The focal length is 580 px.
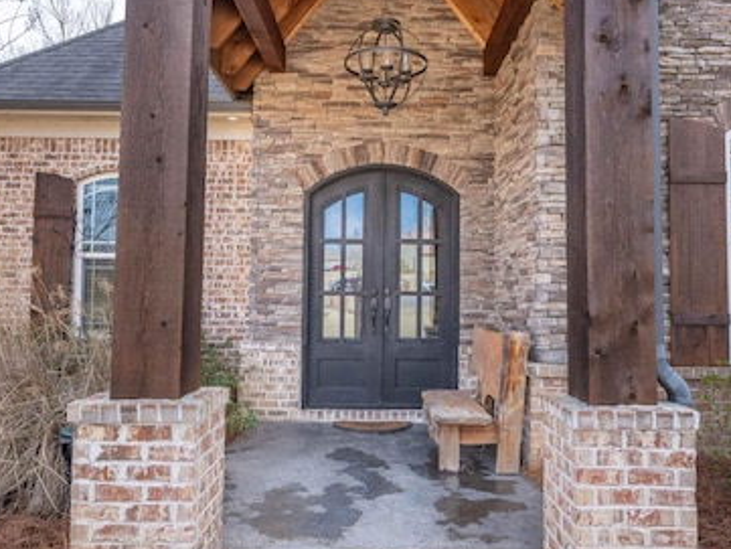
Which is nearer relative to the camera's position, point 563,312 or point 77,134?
point 563,312

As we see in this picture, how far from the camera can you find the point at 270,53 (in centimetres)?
504

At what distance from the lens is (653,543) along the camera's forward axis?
2137 mm

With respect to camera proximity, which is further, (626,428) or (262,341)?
(262,341)

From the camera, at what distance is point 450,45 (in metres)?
5.41

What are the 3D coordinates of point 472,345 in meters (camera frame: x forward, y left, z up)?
(5.21, -0.98, -0.64)

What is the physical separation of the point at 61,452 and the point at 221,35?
10.9 ft

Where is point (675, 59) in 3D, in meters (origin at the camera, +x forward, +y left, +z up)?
(4.27, -2.34, 1.61)

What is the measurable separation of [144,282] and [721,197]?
3.99 metres

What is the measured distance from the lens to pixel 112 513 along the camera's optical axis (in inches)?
86.1

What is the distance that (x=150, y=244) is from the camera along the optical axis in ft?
7.37

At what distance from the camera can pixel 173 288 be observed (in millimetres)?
2246

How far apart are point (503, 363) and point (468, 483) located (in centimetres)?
84

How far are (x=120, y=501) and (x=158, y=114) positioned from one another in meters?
1.45

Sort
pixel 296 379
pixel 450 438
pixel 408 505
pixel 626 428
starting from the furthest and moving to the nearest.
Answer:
pixel 296 379 > pixel 450 438 > pixel 408 505 > pixel 626 428

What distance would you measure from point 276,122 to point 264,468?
3135 millimetres

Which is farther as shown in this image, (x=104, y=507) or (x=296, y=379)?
(x=296, y=379)

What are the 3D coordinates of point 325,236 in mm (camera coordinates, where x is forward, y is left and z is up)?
(5536, 368, 362)

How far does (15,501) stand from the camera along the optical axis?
2.90 m

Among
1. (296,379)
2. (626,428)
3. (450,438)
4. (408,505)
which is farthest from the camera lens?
(296,379)

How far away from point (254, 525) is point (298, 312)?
8.63 feet

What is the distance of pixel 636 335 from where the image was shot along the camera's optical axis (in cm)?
219

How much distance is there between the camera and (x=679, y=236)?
13.6 feet
